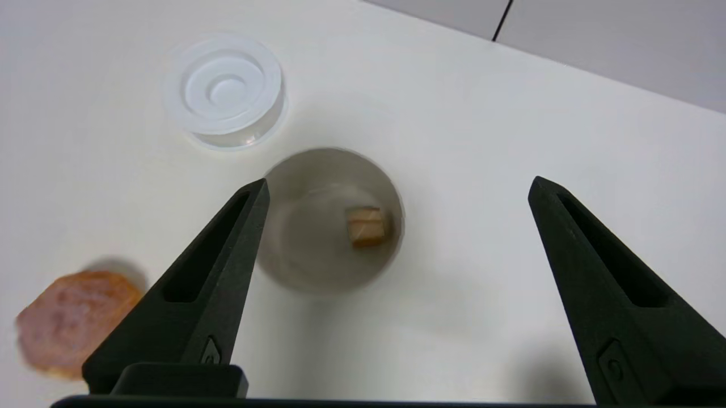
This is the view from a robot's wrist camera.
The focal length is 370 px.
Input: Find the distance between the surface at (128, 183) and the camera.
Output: 33.4 centimeters
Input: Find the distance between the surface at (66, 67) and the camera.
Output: 38.1 centimeters
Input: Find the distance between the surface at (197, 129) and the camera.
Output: 32.6 centimeters
